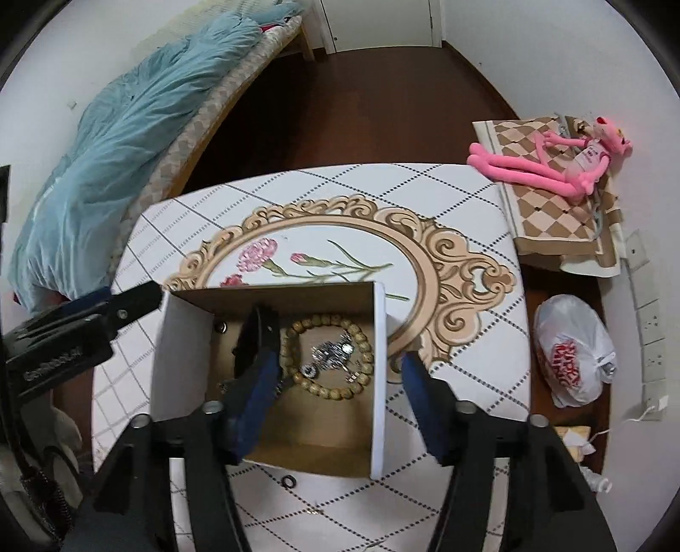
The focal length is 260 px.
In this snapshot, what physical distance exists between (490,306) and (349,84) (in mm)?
1542

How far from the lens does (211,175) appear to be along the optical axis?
106.4cm

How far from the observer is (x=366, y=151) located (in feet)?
3.002

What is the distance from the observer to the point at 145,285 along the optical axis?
0.127m

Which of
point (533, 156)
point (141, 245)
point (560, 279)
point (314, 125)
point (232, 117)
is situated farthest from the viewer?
point (232, 117)

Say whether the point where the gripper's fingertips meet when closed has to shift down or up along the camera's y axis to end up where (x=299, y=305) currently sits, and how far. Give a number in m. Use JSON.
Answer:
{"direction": "up", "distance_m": 0.023}

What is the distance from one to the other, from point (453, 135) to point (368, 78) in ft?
2.429

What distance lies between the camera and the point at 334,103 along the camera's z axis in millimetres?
1106

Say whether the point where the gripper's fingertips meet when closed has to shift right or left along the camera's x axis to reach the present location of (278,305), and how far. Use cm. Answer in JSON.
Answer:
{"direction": "left", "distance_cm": 5.0}

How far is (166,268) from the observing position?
302mm

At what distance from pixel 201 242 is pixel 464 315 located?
0.311 m

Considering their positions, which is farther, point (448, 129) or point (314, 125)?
point (314, 125)

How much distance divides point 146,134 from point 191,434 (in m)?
0.599

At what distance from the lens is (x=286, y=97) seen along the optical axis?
1.237m

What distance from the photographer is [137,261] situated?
0.326 metres

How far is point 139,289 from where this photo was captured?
0.122 m

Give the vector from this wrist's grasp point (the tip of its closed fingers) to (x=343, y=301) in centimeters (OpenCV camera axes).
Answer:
(0.3, -2.7, 6.2)

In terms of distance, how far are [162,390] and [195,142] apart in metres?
0.605

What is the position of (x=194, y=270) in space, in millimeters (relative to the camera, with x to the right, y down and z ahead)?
(-177, -22, 288)

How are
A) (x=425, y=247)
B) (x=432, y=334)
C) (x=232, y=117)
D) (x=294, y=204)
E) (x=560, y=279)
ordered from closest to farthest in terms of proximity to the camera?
(x=432, y=334) < (x=425, y=247) < (x=294, y=204) < (x=560, y=279) < (x=232, y=117)

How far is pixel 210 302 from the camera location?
0.212 metres

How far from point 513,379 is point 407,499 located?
134 millimetres

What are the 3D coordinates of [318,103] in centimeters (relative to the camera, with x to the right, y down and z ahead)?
(-10.3, -98.3, 113.5)

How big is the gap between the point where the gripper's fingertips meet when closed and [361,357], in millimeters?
85

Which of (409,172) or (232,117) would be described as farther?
(232,117)

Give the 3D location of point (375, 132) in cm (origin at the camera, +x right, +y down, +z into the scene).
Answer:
(15.4, -65.6, 95.3)

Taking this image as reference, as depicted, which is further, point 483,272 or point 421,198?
point 421,198
